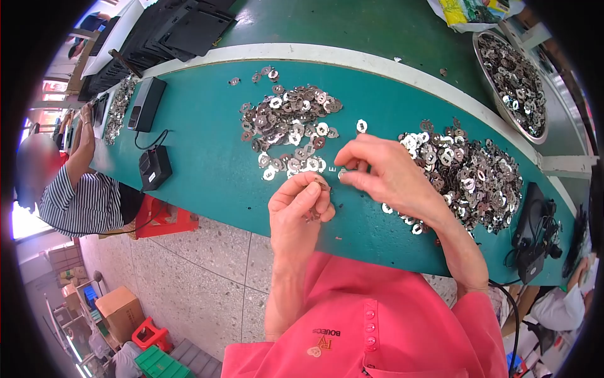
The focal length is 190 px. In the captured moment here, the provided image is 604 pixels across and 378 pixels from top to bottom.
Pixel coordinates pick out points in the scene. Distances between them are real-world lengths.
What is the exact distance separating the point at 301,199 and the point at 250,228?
131mm

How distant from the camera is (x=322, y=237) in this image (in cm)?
29.0

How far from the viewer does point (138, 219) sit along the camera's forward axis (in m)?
0.659

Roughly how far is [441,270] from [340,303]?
191 mm

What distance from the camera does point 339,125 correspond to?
26.2 cm

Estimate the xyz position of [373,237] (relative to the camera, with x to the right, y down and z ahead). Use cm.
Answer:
(9.4, 4.4, 27.9)

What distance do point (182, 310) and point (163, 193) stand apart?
1.774 metres

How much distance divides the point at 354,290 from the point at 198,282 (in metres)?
1.427

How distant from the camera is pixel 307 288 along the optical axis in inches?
14.86

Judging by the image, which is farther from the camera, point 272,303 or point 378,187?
point 272,303

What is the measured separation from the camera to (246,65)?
0.859 feet

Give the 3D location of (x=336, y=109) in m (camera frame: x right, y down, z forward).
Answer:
(0.037, -0.145, 0.254)

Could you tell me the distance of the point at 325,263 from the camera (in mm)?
389

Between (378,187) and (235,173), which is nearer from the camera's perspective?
(378,187)

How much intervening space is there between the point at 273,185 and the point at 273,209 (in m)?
0.061

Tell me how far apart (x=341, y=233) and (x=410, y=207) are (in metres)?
0.126

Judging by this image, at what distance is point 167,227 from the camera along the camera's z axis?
91.5 centimetres

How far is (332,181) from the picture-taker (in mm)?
276

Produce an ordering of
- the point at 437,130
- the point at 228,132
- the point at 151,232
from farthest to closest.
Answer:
1. the point at 151,232
2. the point at 228,132
3. the point at 437,130

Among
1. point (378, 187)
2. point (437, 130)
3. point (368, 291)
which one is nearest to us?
point (378, 187)

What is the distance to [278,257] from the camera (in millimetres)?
236

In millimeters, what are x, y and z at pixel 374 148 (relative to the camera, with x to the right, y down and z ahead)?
(66, -62, 184)
